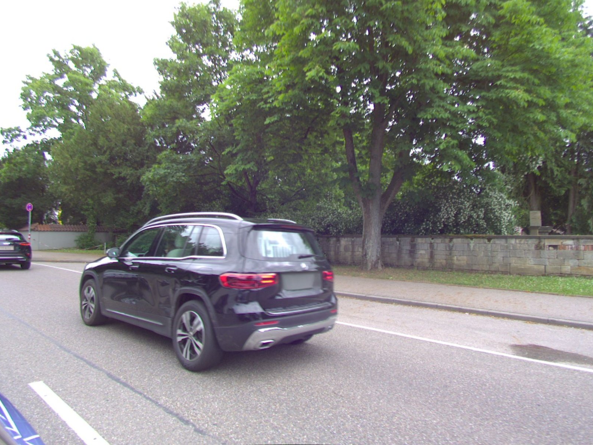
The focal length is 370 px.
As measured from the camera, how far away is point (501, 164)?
45.9 feet

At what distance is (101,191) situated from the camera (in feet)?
77.1

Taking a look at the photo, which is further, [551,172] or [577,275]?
[551,172]

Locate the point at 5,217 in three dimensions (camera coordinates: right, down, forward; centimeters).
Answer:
(-2371, -44, 2997)

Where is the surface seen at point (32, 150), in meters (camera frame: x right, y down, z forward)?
(-19.26, -5.15, 26.89)

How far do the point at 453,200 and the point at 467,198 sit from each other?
24.3 inches

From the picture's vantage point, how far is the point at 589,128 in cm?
1288

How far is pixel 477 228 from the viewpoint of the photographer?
14.1 metres

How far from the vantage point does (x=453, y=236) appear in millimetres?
13660

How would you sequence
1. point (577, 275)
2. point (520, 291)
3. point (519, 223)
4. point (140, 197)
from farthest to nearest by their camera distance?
point (140, 197)
point (519, 223)
point (577, 275)
point (520, 291)

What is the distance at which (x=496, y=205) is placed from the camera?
13.3 m

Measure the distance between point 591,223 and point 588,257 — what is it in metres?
10.7

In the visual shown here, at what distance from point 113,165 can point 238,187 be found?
823 cm

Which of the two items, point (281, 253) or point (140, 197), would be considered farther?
point (140, 197)

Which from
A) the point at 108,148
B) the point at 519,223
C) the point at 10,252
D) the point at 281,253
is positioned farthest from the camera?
the point at 108,148

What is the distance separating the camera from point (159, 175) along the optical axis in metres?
16.2

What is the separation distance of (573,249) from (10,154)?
34.2 metres

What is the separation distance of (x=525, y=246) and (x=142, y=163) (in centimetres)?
2170

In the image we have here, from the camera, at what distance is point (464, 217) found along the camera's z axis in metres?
13.5

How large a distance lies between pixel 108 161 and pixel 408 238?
1802 cm

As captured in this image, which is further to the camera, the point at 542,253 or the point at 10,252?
the point at 10,252

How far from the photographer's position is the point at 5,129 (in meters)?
27.3

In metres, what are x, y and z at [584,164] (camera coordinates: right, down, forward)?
(15.59, -3.05, 20.10)
